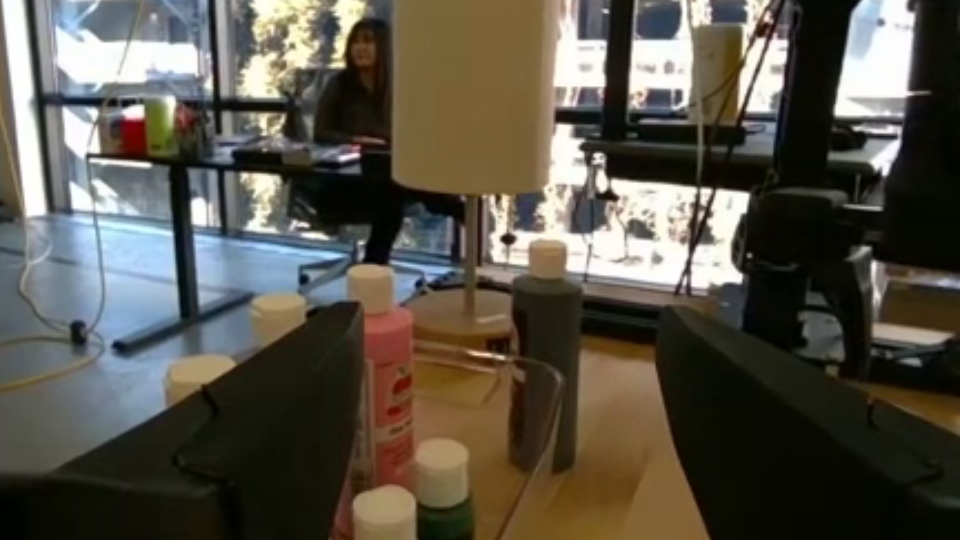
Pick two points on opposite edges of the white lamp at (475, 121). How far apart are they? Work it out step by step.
Physical size ≈ 14.9 cm
Opposite edges: (391, 117), (551, 125)
Size in the image = √((551 - 391)² + (125 - 117)²) = 160 px
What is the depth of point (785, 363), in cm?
8.4
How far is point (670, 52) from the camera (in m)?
2.985
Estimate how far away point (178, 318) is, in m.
3.059
